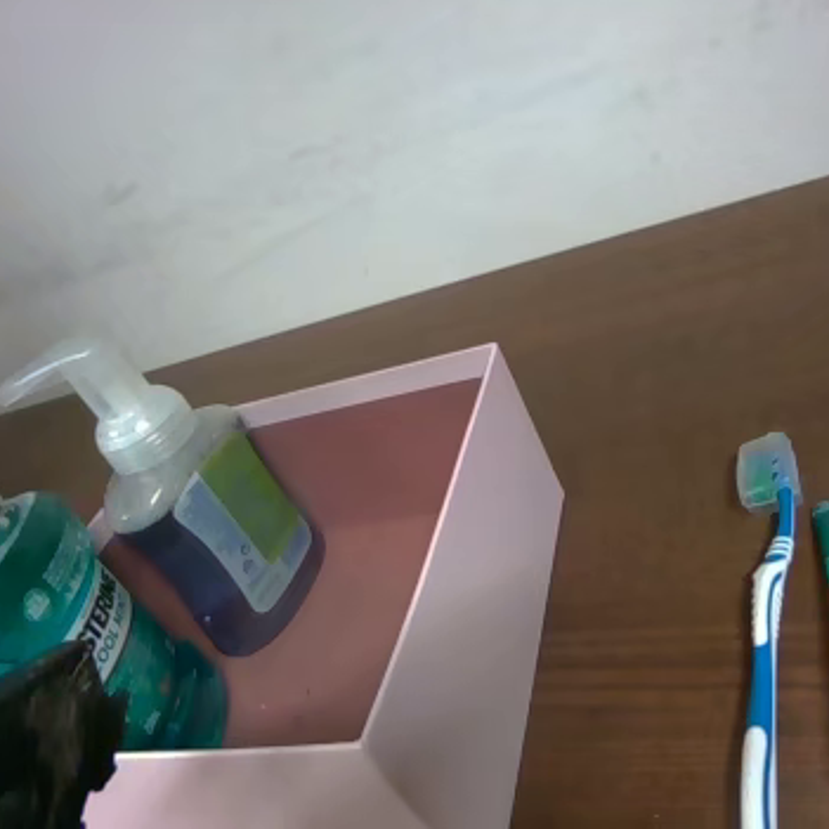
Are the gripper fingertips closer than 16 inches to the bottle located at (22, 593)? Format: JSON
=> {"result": true}
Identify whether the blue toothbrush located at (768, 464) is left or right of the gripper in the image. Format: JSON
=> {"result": "right"}
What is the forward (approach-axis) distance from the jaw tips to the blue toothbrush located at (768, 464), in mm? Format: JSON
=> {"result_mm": 214}
